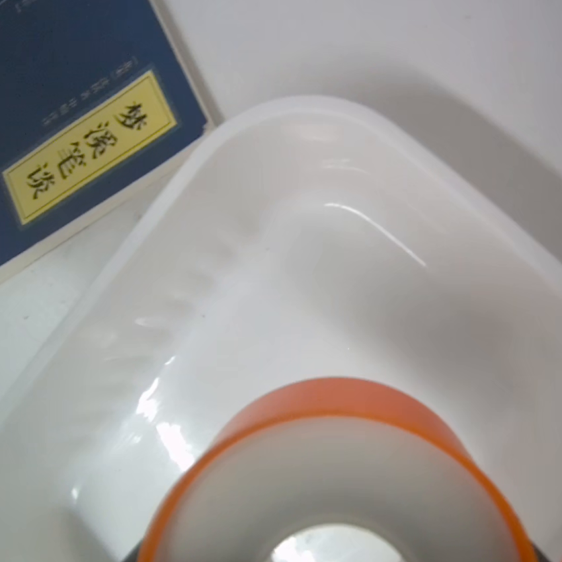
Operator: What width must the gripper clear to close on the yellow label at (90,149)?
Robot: Approx. 29 millimetres
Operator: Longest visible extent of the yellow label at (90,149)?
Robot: Approx. 91 millimetres
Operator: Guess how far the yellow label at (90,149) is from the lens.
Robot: Approx. 219 millimetres
